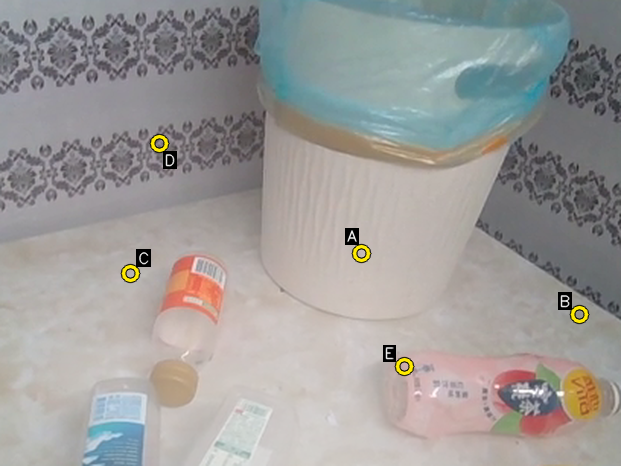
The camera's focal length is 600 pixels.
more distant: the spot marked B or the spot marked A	the spot marked B
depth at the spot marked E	0.487 meters
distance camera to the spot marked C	0.639 meters
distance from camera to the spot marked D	0.735 meters
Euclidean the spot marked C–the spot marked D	0.182 meters
